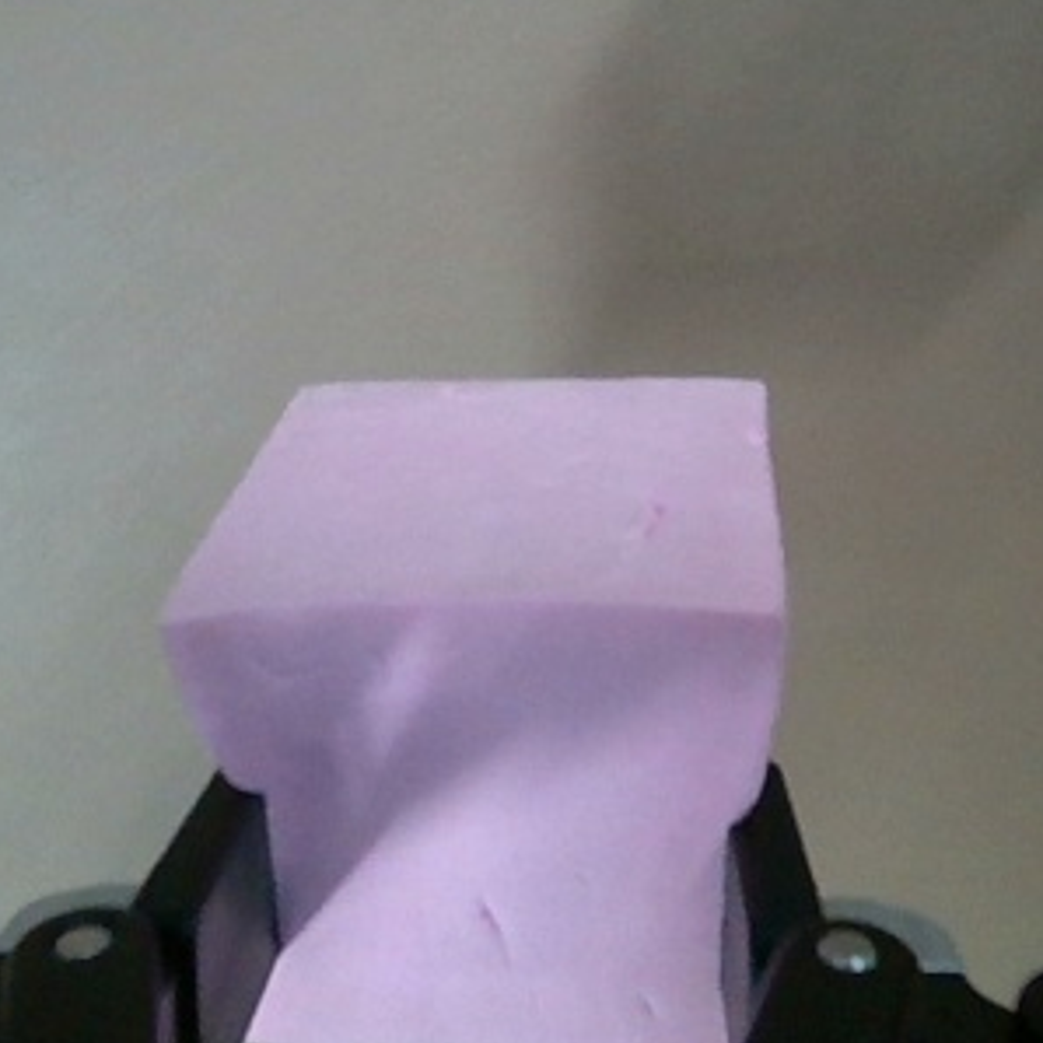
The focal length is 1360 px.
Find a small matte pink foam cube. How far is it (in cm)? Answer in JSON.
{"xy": [477, 621], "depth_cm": 13.1}
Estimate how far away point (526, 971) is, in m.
0.151
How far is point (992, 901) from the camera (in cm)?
32.3
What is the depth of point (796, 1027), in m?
0.104
